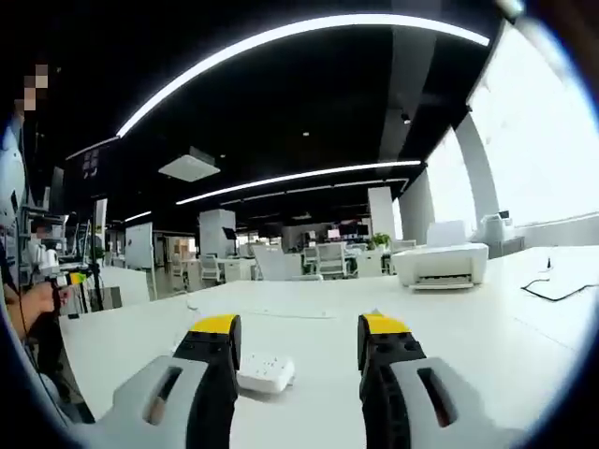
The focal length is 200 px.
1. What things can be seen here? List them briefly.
gripper fingers, white table, printer, small white object, black cable, office chairs, ceiling lights
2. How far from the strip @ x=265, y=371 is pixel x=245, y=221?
~619.0 cm
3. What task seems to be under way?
The gripper may be about to pick up the small white object on the table, but the task isn't clear.
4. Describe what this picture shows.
A gripper with yellow-tipped black fingers is held over a white table with a white printer on it, in a large office with a dark ceiling and long strip lights.
